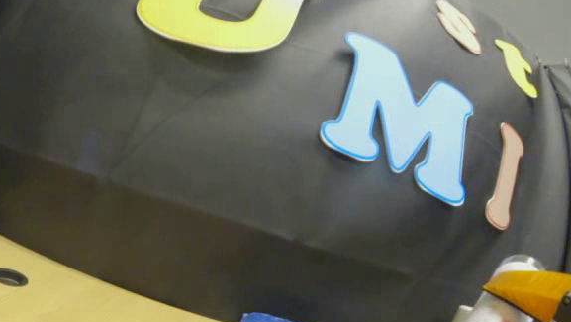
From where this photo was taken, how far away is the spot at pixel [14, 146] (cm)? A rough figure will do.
41 cm
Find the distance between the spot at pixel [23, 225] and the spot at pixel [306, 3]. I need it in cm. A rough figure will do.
79 cm
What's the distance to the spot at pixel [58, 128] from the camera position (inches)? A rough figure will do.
17 in
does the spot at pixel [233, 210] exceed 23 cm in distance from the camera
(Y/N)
Y
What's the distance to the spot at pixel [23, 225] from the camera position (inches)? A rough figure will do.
16 in
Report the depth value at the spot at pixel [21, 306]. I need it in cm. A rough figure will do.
22 cm
